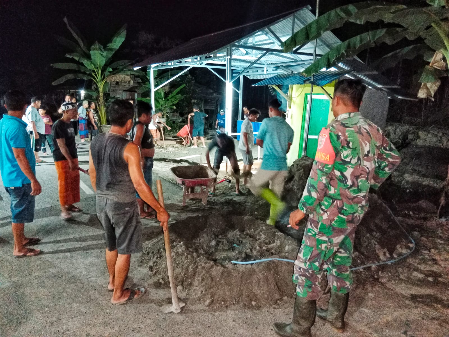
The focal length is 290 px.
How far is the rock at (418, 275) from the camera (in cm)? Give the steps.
Edges: (412, 273), (424, 277)
Real size ≈ 16.2 cm
Apparent size = sqrt((424 - 412)^2 + (277 - 273)^2) = 13 px
Distance = focal length * real size / apparent size = 290 * 16.2 / 13 = 361.4 cm
